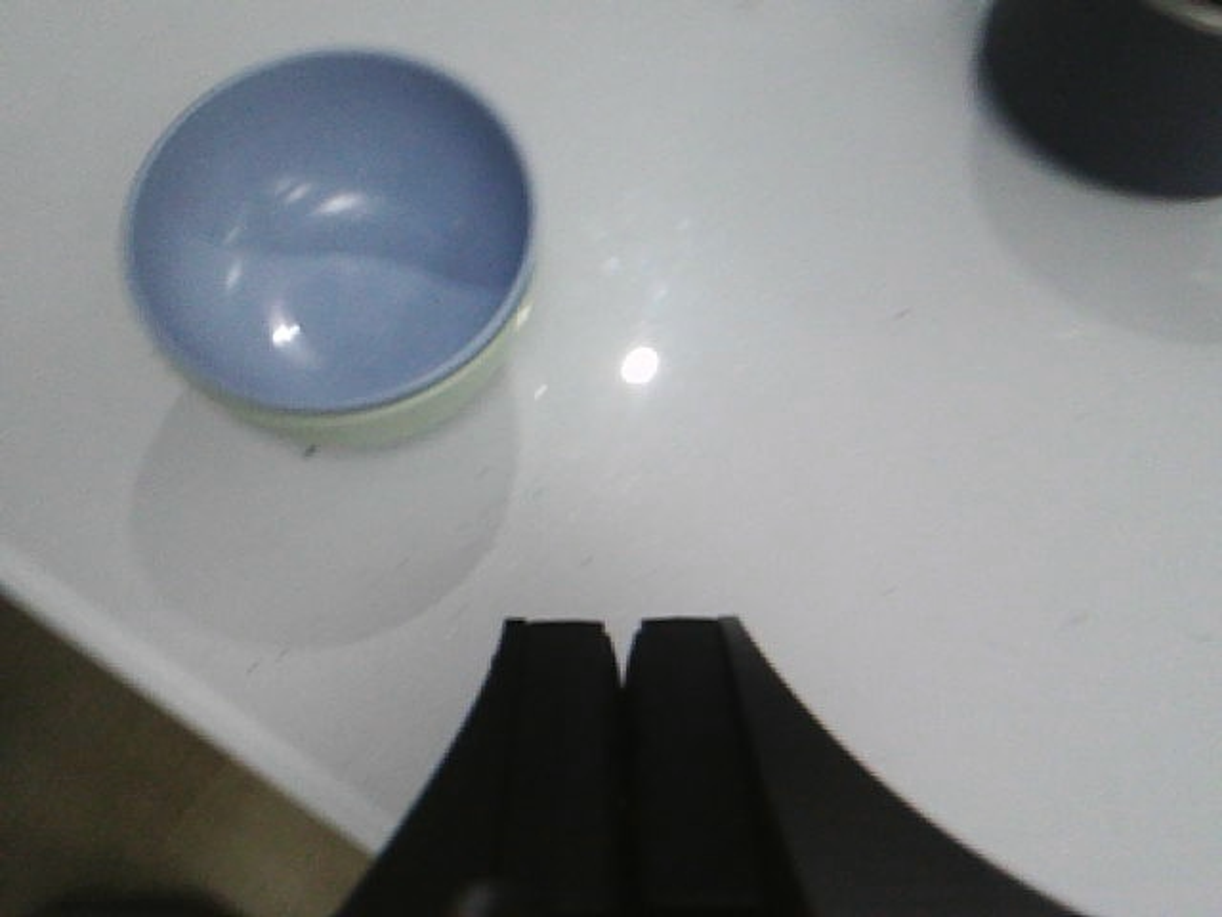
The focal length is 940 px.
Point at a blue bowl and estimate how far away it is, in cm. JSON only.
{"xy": [329, 218], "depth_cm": 37.1}
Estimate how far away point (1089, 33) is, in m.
0.386
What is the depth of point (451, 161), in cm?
35.5
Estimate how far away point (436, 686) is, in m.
0.318
